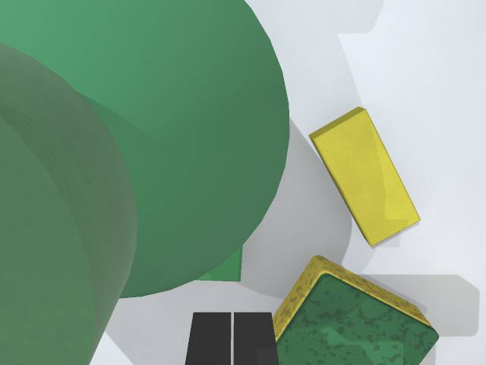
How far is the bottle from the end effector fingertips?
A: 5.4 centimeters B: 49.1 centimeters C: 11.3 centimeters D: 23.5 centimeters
C
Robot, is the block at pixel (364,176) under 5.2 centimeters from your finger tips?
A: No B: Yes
A
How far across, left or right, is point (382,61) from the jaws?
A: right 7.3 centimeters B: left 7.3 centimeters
A
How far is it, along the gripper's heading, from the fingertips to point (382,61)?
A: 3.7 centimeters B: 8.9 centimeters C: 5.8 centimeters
B
